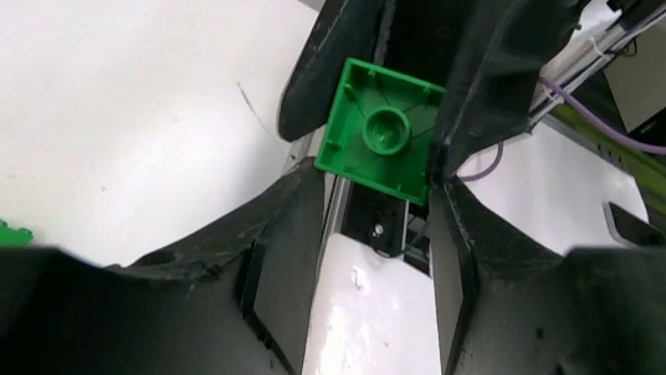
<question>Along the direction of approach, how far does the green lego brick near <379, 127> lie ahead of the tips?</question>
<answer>approx. 0.8cm</answer>
